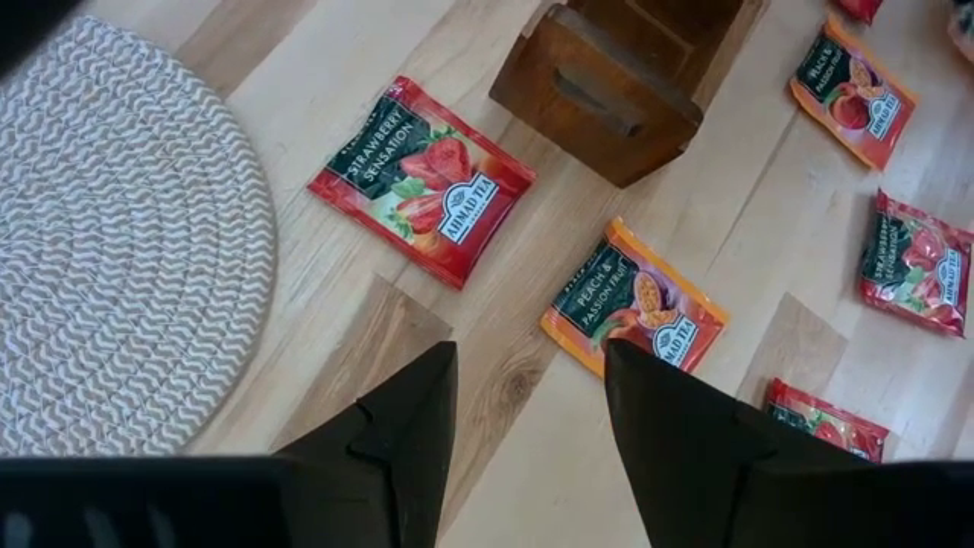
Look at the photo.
Two claims: the strawberry sachet at x=423, y=180 is to the left of the orange sachet at x=636, y=305, or the strawberry sachet at x=423, y=180 is to the right of the orange sachet at x=636, y=305, from the camera's view. Which direction appears in the false claim: left or right?
right

Suppose the strawberry sachet at x=423, y=180 is pushed on its left side, camera view. Does it slide toward the orange sachet at x=636, y=305?
yes

When a scanner sweeps this picture from top to bottom, does it reach the strawberry sachet at x=423, y=180 earlier than the orange sachet at x=636, y=305?
yes

